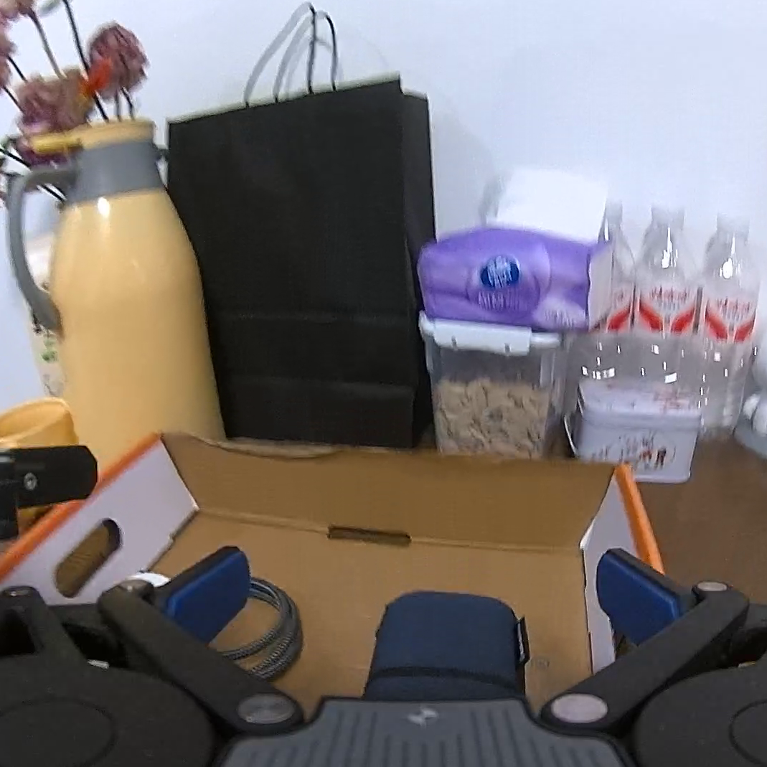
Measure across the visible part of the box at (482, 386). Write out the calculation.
Physical size ≈ 10.9 cm
Edge pixels: (431, 383), (562, 391)
Apparent size = sqrt((562 - 431)^2 + (391 - 383)^2) = 131 px
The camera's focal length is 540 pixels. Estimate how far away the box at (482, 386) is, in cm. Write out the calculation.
Distance = focal length * physical size / apparent size = 540 * 10.9 / 131 = 44.9 cm
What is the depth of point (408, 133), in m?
0.38
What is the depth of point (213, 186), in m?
0.44
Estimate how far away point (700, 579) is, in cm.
31.1
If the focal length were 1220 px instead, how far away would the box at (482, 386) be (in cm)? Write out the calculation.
Distance = focal length * physical size / apparent size = 1220 * 10.9 / 131 = 101.5 cm
